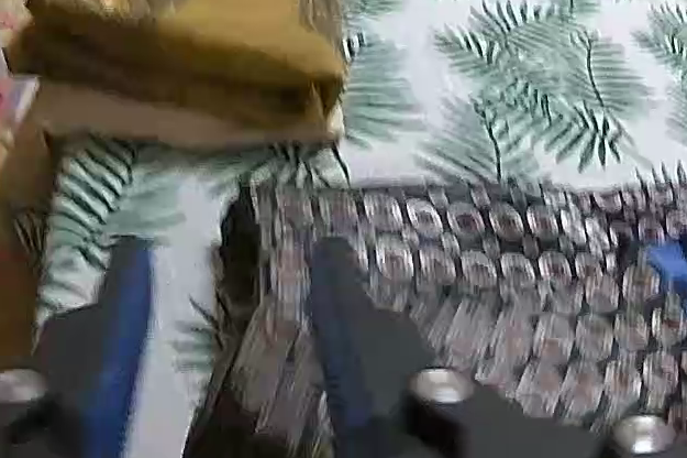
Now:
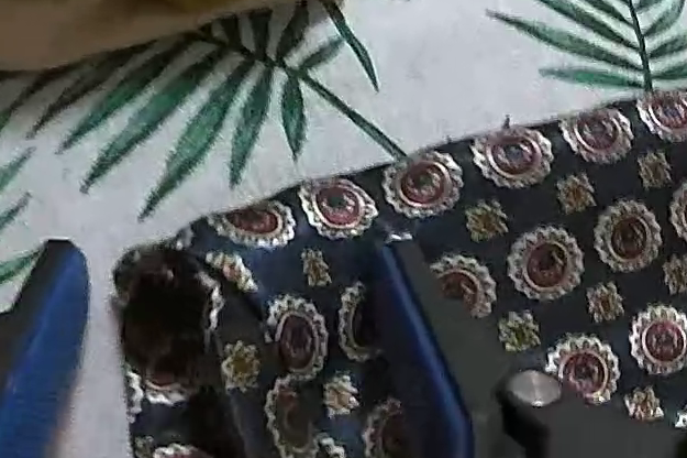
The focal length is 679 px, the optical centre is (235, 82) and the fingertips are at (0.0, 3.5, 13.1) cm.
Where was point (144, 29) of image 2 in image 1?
[243, 138]
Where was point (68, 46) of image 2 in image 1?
[206, 139]
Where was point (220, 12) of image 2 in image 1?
[278, 137]
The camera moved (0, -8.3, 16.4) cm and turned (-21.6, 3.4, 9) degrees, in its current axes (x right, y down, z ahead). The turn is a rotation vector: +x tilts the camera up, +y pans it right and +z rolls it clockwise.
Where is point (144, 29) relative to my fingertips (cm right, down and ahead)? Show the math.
Match in image 1: (243, 138)
Lens distortion: small
With the camera's turn undone = (243, 138) rotated by (21.6, -3.4, -9) degrees = (190, -122)
Disparity in y = -122 - 29 = -151 px
Pixels from centre = -122 - 82 = -204 px
Depth = (focal length * move down - pixels from centre * move ahead) / disparity = (679 * (-8.3) - (-204) * 16.4) / (-151) = (-5635.7 - (-3345.6)) / (-151) = -2290.1 / (-151) = 15.2 cm
Right of the camera = (x - centre x) * depth / focal length = (144 - 235) * 15.2 / 679 = -2.0 cm
Down from the camera = (y - centre y) * depth / focal length = (29 - 82) * 15.2 / 679 = -1.2 cm
From the fingertips = (right, down, depth) - fingertips = (-2.0, -1.2, 15.2) - (0.0, 3.5, 13.1) = (-2.0, -4.7, 2.1) cm
Between the fingers? no
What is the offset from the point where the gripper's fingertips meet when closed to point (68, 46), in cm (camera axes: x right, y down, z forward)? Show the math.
Match in image 1: (206, 139)
Lens distortion: small
With the camera's turn undone = (206, 139) rotated by (21.6, -3.4, -9) degrees = (152, -115)
Disparity in y = -115 - 46 = -161 px
Pixels from centre = -115 - 82 = -197 px
Depth = (focal length * move down - pixels from centre * move ahead) / disparity = (679 * (-8.3) - (-197) * 16.4) / (-161) = (-5635.7 - (-3230.8)) / (-161) = -2404.9 / (-161) = 14.9 cm
Right of the camera = (x - centre x) * depth / focal length = (68 - 235) * 14.9 / 679 = -3.7 cm
Down from the camera = (y - centre y) * depth / focal length = (46 - 82) * 14.9 / 679 = -0.8 cm
From the fingertips = (right, down, depth) - fingertips = (-3.7, -0.8, 14.9) - (0.0, 3.5, 13.1) = (-3.7, -4.3, 1.8) cm
Between the fingers? no
